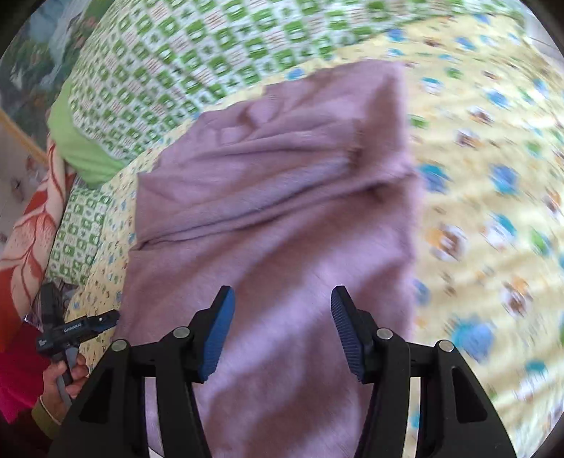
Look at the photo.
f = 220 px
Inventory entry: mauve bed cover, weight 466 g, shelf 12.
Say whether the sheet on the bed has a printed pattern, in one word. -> Yes
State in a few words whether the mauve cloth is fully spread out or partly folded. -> Partly folded
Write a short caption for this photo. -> Gripper over a mauve cloth on a bed
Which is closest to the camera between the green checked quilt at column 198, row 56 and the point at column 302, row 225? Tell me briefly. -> Closer: the point at column 302, row 225
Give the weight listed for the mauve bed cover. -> 466 g
